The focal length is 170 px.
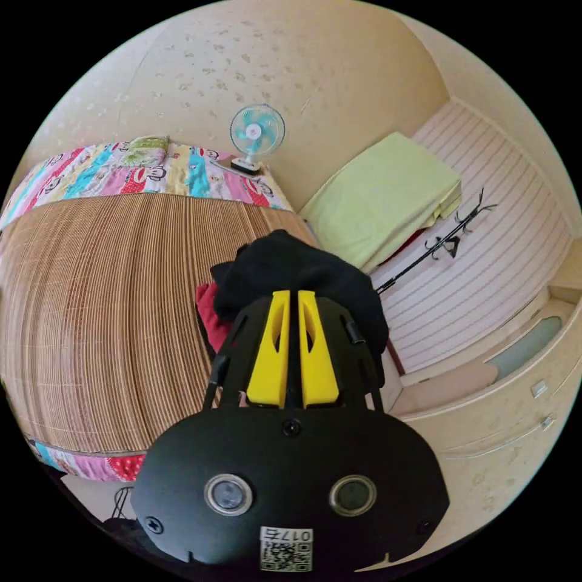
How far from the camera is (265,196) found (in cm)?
92.0

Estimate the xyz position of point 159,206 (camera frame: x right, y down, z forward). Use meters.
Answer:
(-0.506, -0.343, 0.496)

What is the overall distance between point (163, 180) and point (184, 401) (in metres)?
0.901

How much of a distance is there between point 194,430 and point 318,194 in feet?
7.065

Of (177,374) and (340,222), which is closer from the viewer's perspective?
(177,374)

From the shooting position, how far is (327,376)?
0.213 ft

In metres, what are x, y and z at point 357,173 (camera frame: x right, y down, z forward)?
(0.727, -1.268, 1.439)

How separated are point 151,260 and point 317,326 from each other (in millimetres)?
535

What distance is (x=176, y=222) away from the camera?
51.2 centimetres

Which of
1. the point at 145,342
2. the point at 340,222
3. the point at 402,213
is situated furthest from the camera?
the point at 340,222

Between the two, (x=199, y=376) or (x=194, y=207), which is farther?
(x=194, y=207)

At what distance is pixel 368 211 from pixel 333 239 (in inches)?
18.86

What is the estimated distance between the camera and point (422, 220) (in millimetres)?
1209

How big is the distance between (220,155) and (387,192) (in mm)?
1490

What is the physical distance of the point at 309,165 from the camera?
1.425 meters

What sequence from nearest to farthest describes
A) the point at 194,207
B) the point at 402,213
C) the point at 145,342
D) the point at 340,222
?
1. the point at 145,342
2. the point at 194,207
3. the point at 402,213
4. the point at 340,222

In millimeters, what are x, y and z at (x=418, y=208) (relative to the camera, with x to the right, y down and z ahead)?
(1154, -766, 1135)

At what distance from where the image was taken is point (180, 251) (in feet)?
1.548

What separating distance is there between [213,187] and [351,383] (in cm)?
98.2

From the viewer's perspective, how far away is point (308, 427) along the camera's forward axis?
0.044 meters

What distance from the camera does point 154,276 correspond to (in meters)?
0.387

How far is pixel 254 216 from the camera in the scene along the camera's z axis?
760 mm

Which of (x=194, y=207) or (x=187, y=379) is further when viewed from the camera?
(x=194, y=207)
